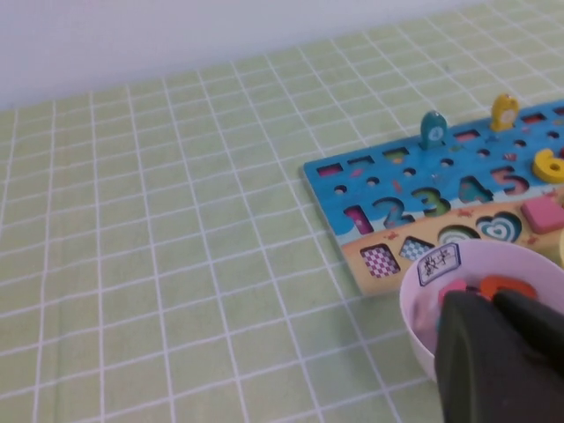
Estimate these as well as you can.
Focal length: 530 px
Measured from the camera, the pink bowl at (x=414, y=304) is 15.5 inches away.
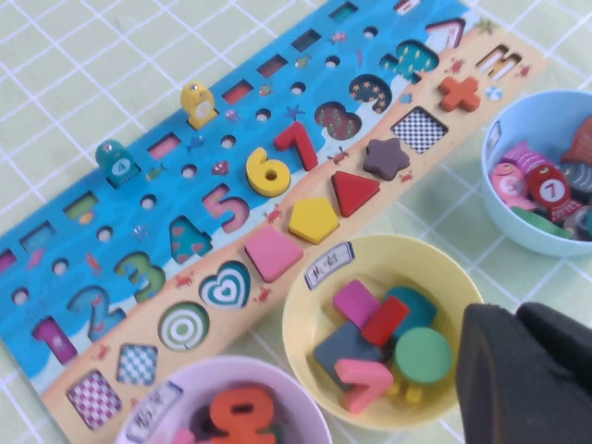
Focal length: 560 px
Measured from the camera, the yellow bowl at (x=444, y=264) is 13.9 inches away.
